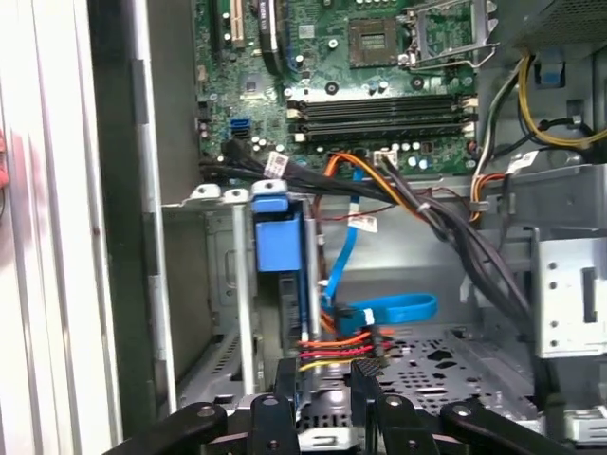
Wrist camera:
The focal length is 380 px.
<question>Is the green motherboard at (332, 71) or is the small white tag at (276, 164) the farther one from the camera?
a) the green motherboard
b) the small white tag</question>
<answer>a) the green motherboard</answer>
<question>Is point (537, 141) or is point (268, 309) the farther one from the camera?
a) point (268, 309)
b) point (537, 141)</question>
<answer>b) point (537, 141)</answer>
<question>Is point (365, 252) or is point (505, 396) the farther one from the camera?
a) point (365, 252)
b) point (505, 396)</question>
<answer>a) point (365, 252)</answer>
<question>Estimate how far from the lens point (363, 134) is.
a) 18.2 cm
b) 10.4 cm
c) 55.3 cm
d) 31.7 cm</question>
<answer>d) 31.7 cm</answer>
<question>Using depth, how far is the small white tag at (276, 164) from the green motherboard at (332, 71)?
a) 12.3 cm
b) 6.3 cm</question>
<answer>a) 12.3 cm</answer>
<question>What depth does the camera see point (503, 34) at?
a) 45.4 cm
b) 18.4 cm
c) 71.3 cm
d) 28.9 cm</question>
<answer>d) 28.9 cm</answer>
